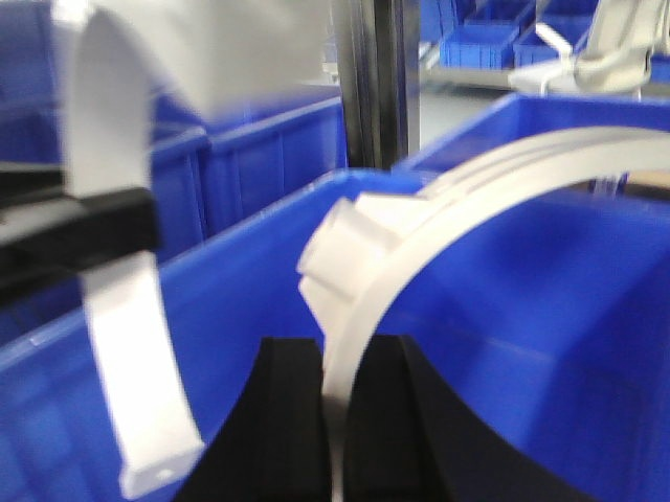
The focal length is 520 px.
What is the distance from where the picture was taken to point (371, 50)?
28.64 inches

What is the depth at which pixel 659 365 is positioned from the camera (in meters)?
0.387

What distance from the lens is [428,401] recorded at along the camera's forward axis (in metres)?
0.089

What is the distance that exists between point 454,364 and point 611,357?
0.435 ft

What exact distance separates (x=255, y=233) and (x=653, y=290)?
31.8cm

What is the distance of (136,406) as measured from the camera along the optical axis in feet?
0.586

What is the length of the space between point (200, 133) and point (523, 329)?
0.421 metres

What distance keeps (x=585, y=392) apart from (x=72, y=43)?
452mm

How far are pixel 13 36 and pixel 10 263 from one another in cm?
92.4

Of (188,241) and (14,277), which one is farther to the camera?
(188,241)

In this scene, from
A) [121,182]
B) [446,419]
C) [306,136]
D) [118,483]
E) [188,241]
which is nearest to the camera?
[446,419]

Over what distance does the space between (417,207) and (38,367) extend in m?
0.259

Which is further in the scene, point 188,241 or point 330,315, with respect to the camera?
point 188,241

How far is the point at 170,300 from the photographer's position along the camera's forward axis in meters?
0.352

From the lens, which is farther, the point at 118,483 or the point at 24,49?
the point at 24,49

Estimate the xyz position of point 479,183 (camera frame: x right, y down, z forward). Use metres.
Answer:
(0.031, -0.011, 0.110)

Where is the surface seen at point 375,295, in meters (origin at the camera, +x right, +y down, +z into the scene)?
(0.008, 0.012, 0.105)

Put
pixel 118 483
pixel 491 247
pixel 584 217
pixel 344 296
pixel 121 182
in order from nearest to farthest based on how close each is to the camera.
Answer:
pixel 344 296 → pixel 121 182 → pixel 118 483 → pixel 584 217 → pixel 491 247

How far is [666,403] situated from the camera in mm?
320

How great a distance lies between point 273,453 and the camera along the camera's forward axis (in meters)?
0.078

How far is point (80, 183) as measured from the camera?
17.2cm

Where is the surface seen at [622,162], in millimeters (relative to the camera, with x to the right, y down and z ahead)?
(62, -16, 111)

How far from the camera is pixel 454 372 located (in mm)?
475
